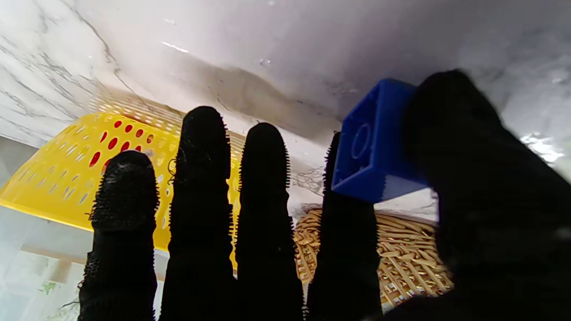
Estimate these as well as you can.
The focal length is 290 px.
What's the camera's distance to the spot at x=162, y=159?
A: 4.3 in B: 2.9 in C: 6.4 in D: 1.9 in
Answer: C
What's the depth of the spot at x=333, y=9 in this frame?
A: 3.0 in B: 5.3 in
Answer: A
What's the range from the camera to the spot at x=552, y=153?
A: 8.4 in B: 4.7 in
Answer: B
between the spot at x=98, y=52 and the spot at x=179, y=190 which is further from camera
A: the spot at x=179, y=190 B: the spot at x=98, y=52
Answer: B
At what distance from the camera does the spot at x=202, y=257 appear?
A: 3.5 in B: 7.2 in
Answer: A
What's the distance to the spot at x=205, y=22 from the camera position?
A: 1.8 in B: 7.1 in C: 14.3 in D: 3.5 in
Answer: D
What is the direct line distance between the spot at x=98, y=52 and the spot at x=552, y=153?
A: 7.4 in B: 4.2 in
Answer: A
